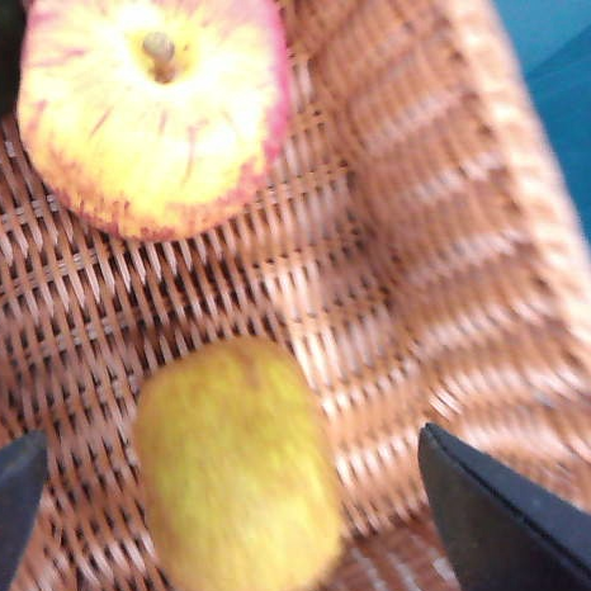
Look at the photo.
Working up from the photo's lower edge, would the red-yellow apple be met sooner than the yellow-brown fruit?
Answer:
no
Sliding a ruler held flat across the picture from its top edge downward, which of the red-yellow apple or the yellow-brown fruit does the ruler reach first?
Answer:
the red-yellow apple
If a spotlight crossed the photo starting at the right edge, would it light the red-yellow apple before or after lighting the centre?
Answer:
after
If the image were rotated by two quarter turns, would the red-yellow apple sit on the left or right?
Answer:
right
